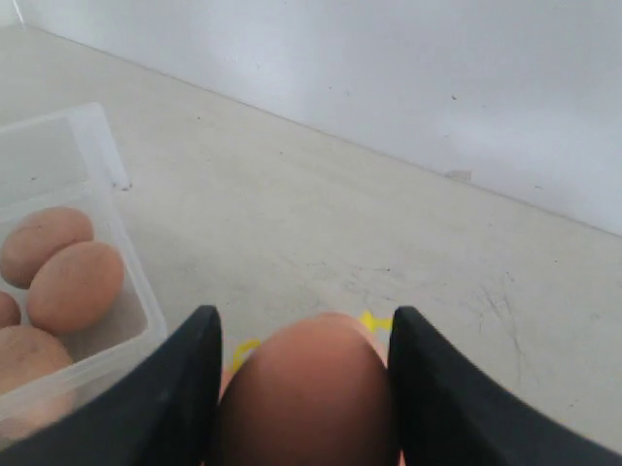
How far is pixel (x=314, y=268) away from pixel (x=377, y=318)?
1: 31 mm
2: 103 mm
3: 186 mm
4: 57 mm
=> 4
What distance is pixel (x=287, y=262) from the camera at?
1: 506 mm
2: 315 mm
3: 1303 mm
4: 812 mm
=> 2
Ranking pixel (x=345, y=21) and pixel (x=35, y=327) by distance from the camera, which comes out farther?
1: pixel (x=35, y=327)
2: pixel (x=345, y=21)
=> 2
